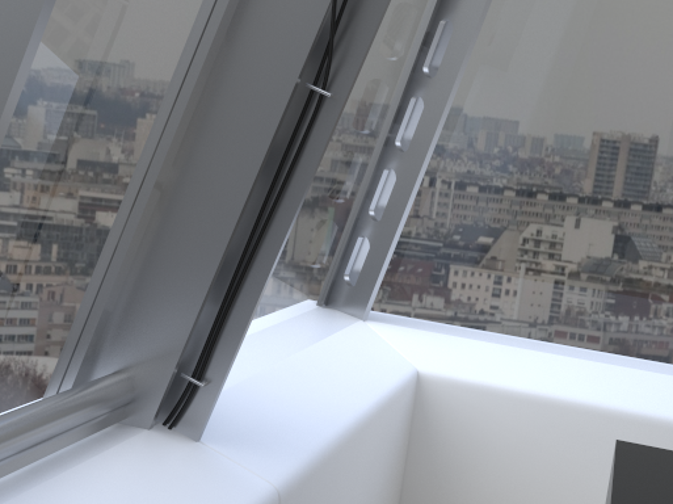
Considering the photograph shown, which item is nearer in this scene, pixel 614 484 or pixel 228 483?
pixel 614 484

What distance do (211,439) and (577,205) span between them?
2.19 m

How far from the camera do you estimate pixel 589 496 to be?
4153 millimetres

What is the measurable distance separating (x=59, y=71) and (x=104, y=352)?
33.7 inches

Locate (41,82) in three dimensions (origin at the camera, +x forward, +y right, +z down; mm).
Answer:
(1924, -492, -283)

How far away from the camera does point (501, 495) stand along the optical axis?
4.24m

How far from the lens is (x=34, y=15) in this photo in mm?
1231

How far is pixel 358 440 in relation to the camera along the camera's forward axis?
3416 millimetres

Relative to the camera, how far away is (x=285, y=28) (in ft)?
8.12

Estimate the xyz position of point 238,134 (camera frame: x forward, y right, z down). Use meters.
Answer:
(2.52, -0.21, -0.25)

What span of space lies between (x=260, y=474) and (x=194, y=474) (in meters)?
0.22

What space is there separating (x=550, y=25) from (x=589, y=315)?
114 cm

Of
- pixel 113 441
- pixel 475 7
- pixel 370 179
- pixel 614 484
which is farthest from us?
pixel 370 179

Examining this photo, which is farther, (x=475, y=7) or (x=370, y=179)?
(x=370, y=179)

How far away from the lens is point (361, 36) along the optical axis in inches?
99.2

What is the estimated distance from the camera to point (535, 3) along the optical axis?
13.9ft

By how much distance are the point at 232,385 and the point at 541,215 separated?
1.78m

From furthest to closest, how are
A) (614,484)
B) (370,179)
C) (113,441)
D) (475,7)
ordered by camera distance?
1. (370,179)
2. (475,7)
3. (113,441)
4. (614,484)

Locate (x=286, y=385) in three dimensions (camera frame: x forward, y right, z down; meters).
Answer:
(3.39, -0.15, 0.39)

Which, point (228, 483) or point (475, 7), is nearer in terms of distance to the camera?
point (228, 483)

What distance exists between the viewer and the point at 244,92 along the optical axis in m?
2.51

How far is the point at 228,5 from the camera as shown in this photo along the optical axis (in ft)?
8.06

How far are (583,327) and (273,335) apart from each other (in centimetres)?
133
